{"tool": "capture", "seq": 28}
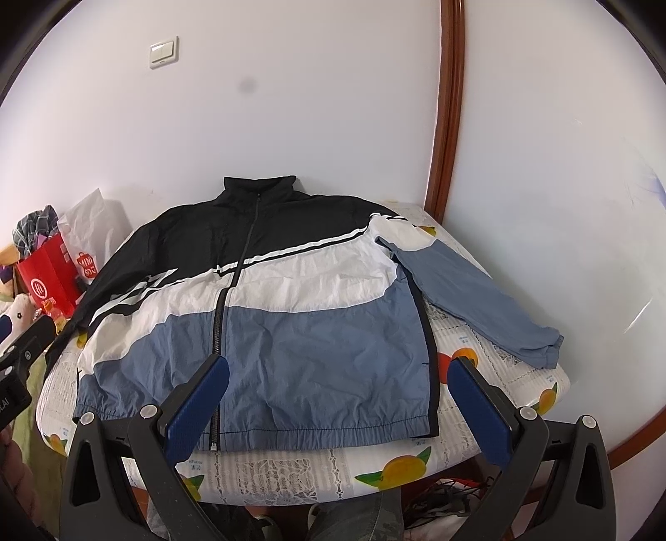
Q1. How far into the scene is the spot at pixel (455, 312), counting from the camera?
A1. 38.6 centimetres

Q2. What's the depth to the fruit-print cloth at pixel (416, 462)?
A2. 21.6 centimetres

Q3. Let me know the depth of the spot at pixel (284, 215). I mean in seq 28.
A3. 64.7 centimetres

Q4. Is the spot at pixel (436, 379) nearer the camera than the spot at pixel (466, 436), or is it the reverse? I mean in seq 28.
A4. the spot at pixel (466, 436)

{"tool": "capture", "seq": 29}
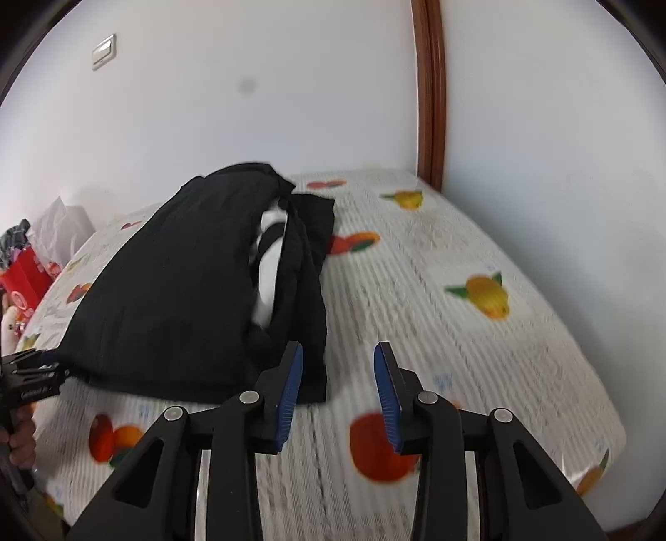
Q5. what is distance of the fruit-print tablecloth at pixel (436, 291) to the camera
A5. 26.1 centimetres

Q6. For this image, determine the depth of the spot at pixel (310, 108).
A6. 49.1 centimetres

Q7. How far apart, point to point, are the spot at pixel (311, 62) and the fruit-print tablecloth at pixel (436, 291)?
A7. 55.4 centimetres

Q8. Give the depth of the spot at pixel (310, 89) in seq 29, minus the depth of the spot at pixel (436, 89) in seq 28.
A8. -14.9 centimetres

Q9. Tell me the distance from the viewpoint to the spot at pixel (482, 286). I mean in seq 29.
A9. 26.1 centimetres

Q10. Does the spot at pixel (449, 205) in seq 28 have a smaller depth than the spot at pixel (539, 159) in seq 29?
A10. no

